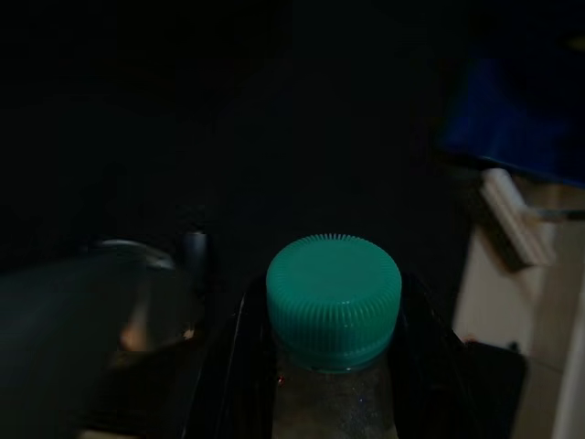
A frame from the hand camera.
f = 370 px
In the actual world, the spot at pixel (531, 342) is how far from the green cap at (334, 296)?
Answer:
664 millimetres
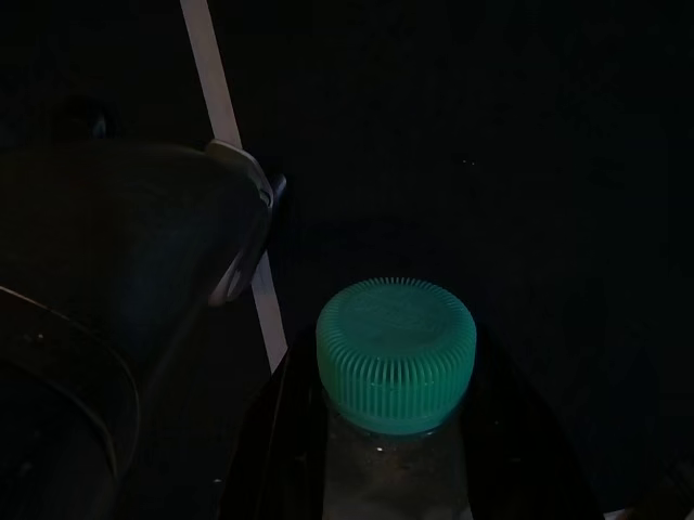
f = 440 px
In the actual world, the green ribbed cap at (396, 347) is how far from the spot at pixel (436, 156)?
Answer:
525 millimetres
